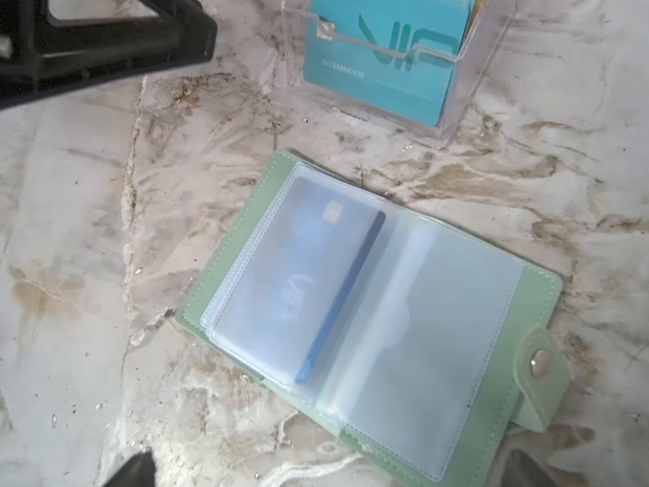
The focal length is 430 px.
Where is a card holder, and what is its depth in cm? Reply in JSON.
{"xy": [379, 315], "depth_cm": 19.7}
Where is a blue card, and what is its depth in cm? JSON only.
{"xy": [396, 13], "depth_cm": 21.5}
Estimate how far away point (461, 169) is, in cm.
22.5
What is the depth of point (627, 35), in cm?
23.2
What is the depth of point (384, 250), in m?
0.21
